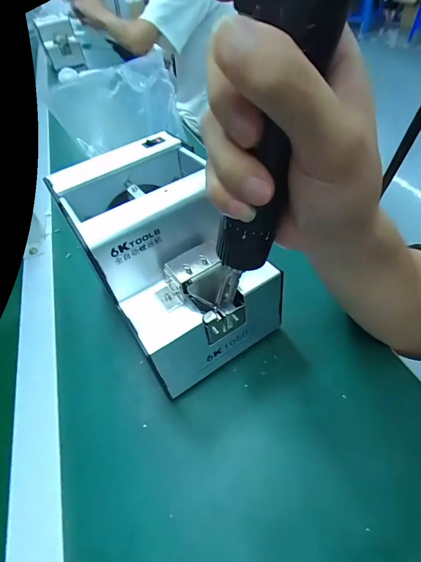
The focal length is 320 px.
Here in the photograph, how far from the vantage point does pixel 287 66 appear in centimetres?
11.2

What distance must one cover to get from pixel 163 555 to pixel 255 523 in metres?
0.065

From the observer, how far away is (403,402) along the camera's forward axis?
0.268 m

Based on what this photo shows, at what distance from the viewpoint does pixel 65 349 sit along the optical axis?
0.328 m

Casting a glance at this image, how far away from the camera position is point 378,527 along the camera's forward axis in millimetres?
222

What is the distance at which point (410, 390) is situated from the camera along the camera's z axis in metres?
0.270

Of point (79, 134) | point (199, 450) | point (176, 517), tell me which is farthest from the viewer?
point (79, 134)

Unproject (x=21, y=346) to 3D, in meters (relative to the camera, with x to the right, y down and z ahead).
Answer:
(-0.201, 0.070, 0.342)

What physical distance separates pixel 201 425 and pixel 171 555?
3.31 inches

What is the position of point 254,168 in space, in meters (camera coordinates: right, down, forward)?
(0.020, -0.051, 0.146)

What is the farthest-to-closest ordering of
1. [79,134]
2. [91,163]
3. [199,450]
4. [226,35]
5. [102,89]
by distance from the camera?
[79,134], [102,89], [91,163], [199,450], [226,35]

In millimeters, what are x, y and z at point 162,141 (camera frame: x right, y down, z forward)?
(-44, -130, 299)

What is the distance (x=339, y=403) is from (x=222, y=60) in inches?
10.47

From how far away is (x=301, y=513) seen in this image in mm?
230

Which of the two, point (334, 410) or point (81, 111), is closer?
point (334, 410)

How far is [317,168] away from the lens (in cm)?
13.4

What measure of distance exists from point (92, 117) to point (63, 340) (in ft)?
0.935

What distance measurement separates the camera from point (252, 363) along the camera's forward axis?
0.294 m

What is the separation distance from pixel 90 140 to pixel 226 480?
1.413 ft

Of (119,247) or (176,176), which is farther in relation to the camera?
(176,176)

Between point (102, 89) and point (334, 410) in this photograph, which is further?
point (102, 89)

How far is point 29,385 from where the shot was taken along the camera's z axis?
312 millimetres

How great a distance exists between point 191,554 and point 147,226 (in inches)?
8.63
